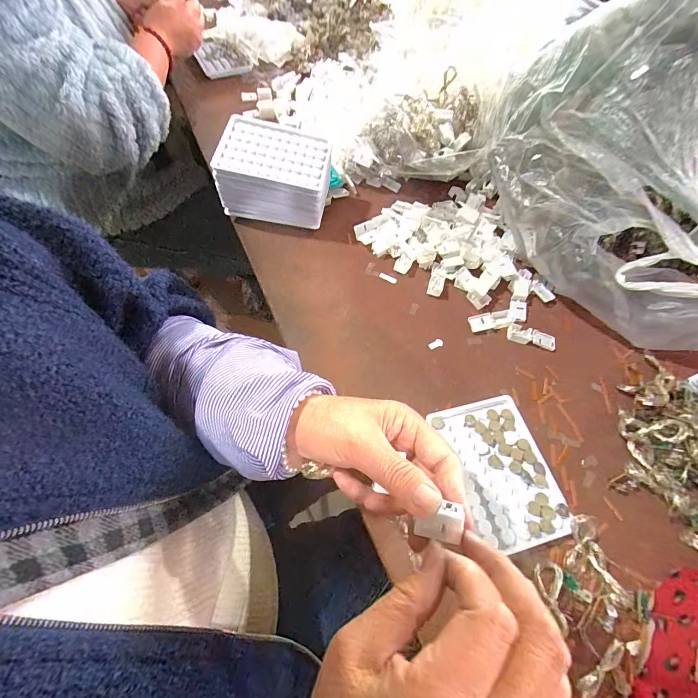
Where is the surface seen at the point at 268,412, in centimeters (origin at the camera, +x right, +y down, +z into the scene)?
(-5.5, 4.3, 24.6)

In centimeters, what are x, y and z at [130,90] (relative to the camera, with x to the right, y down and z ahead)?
(-32.3, -38.4, 54.2)

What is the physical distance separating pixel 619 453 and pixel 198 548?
0.40 m

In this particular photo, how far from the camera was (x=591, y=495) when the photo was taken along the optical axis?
0.33 metres

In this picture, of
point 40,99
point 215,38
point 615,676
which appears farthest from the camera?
point 215,38

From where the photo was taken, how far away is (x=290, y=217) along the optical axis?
481mm

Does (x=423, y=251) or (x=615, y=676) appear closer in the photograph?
(x=615, y=676)

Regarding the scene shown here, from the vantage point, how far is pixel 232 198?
18.17 inches

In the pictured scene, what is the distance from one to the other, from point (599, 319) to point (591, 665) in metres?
0.35

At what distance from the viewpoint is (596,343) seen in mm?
422

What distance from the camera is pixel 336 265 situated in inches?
18.82

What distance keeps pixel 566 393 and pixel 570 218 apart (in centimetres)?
18.7

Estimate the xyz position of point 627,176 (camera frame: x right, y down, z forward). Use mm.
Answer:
(274, -170, 339)

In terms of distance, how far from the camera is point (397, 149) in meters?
0.49

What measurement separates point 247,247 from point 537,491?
0.44 metres

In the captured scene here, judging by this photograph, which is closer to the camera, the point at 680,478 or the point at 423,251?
the point at 680,478

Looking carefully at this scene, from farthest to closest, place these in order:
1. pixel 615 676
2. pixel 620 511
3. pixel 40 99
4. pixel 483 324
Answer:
pixel 40 99 > pixel 483 324 > pixel 620 511 > pixel 615 676

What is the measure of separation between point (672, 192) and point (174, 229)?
2.673ft

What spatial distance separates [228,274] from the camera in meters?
0.82

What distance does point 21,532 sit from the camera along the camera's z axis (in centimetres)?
17.7

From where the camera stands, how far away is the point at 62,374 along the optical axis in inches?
7.89

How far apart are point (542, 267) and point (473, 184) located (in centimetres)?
19.9

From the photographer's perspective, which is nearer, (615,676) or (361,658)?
(361,658)
